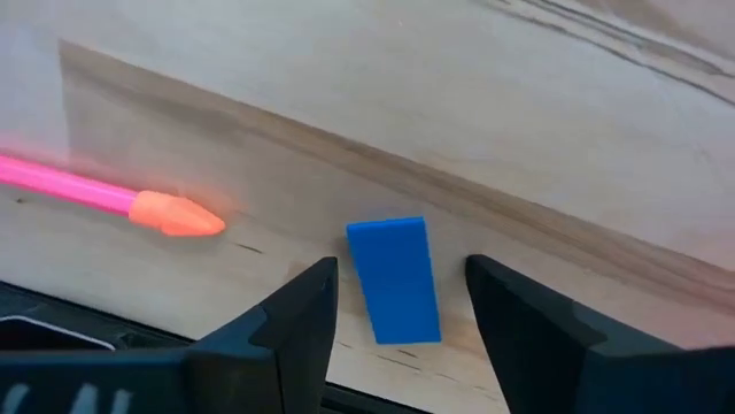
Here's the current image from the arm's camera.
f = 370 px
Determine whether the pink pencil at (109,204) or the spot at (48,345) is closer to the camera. The pink pencil at (109,204).
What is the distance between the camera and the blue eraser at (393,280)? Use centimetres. 9.9 centimetres.
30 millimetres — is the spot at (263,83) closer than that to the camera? No.
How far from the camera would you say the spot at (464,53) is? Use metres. 0.073 metres.
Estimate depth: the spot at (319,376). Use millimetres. 84 millimetres.
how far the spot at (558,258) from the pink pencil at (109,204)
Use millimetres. 115 millimetres.
